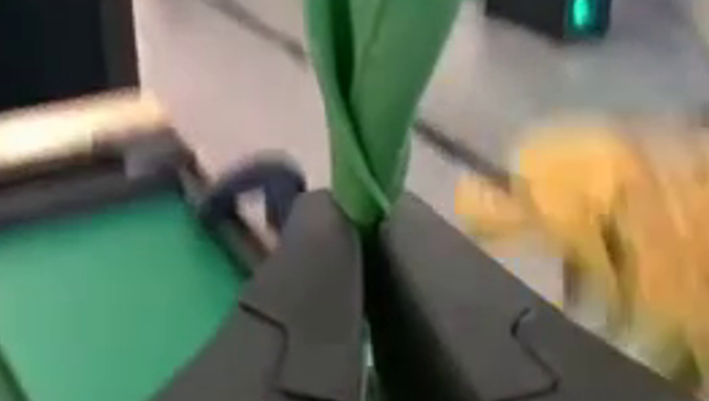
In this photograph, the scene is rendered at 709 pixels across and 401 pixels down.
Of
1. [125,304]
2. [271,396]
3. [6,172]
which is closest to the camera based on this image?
[271,396]

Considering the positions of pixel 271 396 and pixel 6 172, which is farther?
pixel 6 172

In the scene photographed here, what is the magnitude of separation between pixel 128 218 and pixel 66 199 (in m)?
0.045

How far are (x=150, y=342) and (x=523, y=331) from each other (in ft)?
1.382

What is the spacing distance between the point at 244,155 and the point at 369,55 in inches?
94.29

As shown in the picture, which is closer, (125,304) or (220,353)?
(220,353)

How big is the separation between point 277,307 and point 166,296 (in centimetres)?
44.7

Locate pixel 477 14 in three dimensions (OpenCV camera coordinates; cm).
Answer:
(50.6, -77.6, 363.4)

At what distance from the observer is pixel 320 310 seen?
74 mm

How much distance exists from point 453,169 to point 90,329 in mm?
2001

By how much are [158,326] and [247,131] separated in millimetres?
2160

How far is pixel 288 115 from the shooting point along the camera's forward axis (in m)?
2.714

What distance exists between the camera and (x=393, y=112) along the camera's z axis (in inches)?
3.92

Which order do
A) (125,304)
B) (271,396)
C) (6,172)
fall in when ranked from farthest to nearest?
(6,172) → (125,304) → (271,396)

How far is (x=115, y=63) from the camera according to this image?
2.572 metres

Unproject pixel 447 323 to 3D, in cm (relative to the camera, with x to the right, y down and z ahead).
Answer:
(0.7, 1.0, 7.3)

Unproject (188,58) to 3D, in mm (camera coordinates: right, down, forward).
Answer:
(-618, -525, 3148)

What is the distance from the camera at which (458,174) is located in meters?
2.420

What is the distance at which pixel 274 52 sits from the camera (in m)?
3.203

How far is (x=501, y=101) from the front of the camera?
2.846 meters

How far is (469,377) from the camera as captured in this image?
0.066m

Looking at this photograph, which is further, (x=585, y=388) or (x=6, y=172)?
(x=6, y=172)

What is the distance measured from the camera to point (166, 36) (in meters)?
3.362
